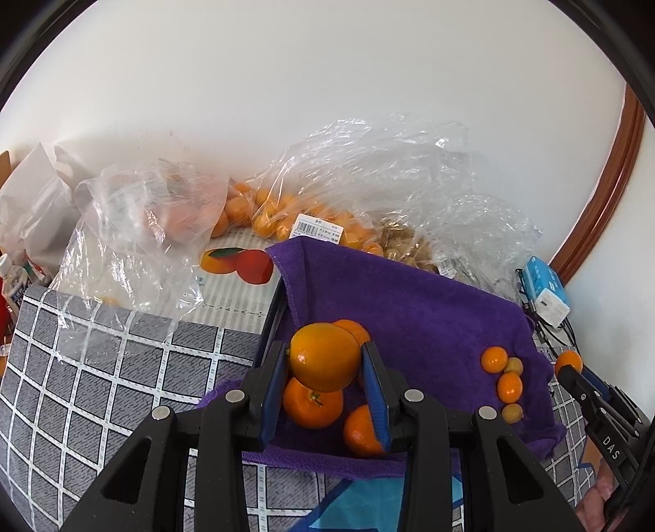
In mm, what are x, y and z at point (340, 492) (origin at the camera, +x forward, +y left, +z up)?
(134, -12, -149)

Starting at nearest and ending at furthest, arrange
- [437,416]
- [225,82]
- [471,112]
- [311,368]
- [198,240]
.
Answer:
[437,416] → [311,368] → [198,240] → [225,82] → [471,112]

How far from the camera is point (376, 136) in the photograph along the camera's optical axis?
244 mm

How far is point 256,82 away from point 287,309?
0.967 ft

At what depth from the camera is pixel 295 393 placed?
0.15m

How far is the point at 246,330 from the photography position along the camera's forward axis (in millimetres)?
211

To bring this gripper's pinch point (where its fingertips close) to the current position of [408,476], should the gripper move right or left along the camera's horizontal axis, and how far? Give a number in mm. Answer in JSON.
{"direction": "right", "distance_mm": 23}

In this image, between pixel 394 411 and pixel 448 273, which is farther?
pixel 448 273

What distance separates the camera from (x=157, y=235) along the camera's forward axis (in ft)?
0.65

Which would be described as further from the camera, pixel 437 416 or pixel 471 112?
pixel 471 112

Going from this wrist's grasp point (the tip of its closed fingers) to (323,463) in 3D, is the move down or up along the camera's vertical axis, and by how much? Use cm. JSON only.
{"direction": "down", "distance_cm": 7.0}

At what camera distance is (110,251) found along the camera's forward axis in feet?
0.58

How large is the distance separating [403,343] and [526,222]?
0.28 m

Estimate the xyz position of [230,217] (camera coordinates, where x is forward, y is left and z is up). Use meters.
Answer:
(0.294, 0.117, 0.084)

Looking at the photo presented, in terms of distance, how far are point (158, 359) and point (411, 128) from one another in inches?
12.81

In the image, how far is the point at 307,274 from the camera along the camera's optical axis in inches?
9.86

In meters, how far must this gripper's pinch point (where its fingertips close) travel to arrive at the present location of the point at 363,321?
0.12

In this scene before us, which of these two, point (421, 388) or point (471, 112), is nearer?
point (421, 388)

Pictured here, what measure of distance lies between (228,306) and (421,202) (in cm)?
28.4

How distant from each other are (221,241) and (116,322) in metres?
0.16

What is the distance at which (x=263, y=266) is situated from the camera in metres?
0.27

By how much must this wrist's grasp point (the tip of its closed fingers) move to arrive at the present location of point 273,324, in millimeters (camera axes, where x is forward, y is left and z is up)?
(67, 40, 2)

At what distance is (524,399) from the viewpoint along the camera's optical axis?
0.21 m

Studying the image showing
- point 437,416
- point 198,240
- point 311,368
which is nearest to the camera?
point 437,416

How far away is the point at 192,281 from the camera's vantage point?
173 millimetres

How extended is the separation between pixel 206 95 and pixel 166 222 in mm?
206

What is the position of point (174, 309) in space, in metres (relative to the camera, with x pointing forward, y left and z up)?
(0.191, 0.130, -0.022)
